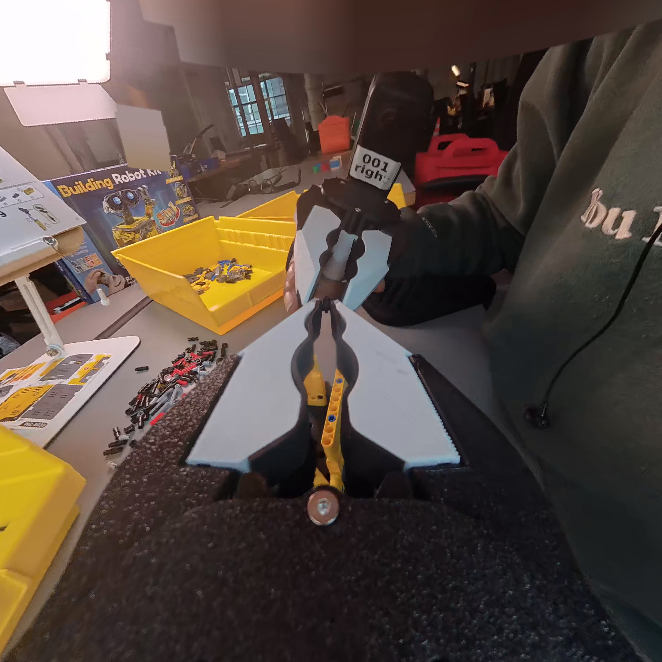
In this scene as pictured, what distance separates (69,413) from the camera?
0.321 m

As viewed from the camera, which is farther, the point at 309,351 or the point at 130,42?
the point at 130,42

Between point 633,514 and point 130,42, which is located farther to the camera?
point 130,42

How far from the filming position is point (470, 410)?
0.251 feet

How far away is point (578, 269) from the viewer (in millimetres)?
160

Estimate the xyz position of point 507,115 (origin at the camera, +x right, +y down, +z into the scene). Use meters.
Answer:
(0.683, -0.835, 1.077)

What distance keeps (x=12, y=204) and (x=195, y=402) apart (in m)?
0.447

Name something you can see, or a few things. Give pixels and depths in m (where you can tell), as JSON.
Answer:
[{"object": "kit box", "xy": [118, 214], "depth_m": 0.586}, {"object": "yellow bin", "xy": [161, 286]}, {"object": "yellow perforated beam", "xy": [334, 408]}]

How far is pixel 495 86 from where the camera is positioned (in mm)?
3781

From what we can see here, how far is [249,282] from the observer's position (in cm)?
54.3

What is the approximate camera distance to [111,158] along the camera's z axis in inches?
22.97

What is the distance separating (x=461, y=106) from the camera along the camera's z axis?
3.984 metres

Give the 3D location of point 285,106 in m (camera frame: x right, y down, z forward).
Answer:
(-0.712, -3.532, 4.360)

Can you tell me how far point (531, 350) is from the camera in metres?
0.204

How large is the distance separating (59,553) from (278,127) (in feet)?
16.898

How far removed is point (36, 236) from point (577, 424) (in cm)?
54.5

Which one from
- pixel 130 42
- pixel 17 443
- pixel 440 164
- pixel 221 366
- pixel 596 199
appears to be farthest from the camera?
pixel 440 164

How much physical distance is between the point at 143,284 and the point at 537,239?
0.590 meters
